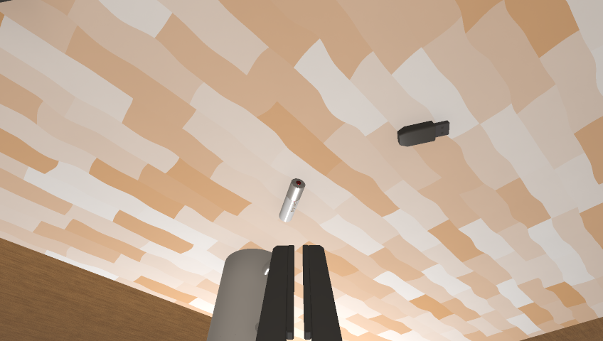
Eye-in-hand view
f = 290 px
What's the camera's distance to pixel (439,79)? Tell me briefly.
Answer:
Maybe 0.222 meters.
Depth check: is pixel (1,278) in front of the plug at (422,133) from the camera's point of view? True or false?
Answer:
False
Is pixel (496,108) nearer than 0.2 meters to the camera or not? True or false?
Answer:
False
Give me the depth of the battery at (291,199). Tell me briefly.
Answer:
Somewhere near 0.283 meters.
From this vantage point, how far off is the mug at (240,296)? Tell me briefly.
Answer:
About 0.307 meters from the camera.
